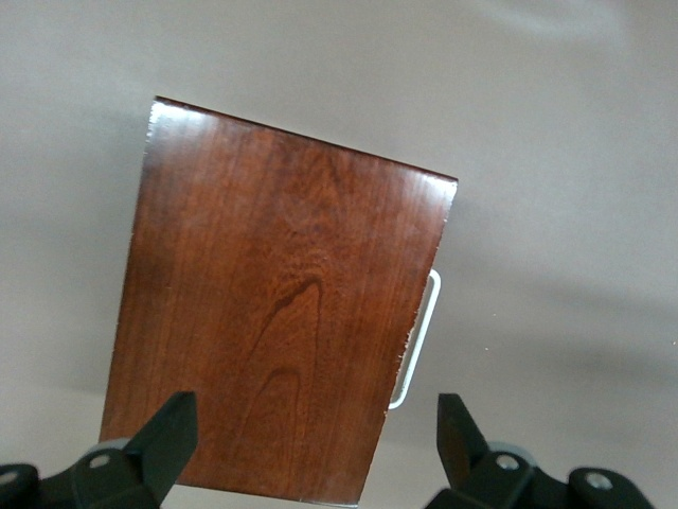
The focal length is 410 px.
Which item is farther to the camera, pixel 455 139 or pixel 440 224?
pixel 455 139

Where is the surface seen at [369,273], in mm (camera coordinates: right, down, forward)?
(24, 12, 365)

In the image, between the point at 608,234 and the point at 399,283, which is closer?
the point at 399,283

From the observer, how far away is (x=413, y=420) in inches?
25.32

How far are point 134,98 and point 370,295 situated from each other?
0.40 metres

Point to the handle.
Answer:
(415, 344)

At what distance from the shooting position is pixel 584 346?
0.65m

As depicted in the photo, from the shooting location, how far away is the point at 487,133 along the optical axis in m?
0.56

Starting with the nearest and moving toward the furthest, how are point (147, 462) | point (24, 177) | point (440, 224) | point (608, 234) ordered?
1. point (147, 462)
2. point (440, 224)
3. point (24, 177)
4. point (608, 234)

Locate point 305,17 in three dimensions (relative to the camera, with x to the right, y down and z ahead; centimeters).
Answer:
(-4.6, -30.1, 50.9)

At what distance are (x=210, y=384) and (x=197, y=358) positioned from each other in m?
0.03

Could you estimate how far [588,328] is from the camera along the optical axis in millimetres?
639

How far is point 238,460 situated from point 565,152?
57.0cm

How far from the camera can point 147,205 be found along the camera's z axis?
33.5 centimetres

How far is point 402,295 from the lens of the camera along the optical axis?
1.225 ft

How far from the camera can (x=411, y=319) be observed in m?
0.38

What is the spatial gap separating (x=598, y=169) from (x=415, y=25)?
1.078 ft

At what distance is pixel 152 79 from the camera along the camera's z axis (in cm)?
50.8
